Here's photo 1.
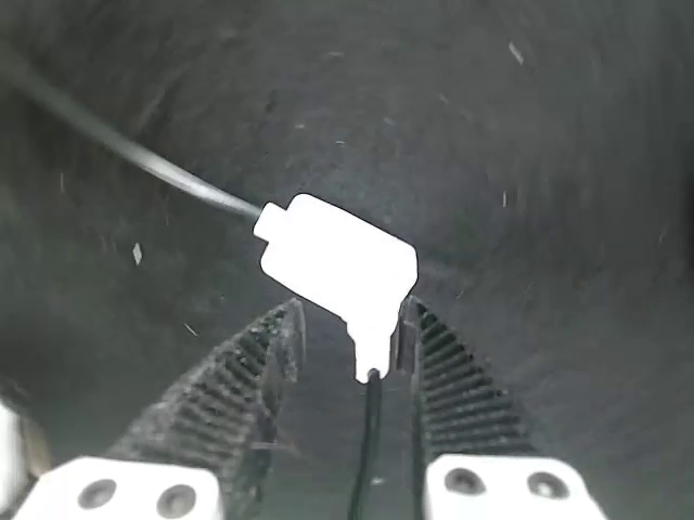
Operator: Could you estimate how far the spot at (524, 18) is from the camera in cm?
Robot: 14.6 centimetres
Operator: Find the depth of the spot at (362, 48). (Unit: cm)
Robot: 15.2 centimetres
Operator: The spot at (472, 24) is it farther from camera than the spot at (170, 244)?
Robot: no
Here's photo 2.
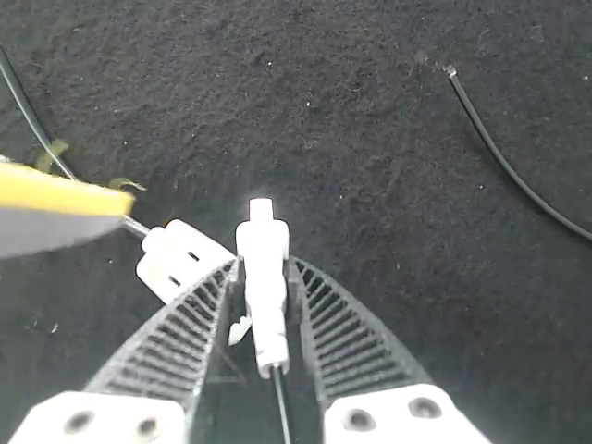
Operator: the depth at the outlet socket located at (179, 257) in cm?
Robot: 16.8 centimetres
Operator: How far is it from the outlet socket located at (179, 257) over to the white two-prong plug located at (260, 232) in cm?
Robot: 5.2 centimetres
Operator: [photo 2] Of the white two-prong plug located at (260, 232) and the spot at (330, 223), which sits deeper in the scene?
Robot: the spot at (330, 223)
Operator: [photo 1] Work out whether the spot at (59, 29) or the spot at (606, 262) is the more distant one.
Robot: the spot at (606, 262)
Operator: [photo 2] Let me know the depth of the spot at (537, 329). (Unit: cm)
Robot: 16.0 centimetres
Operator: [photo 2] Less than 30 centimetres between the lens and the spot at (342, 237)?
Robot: yes
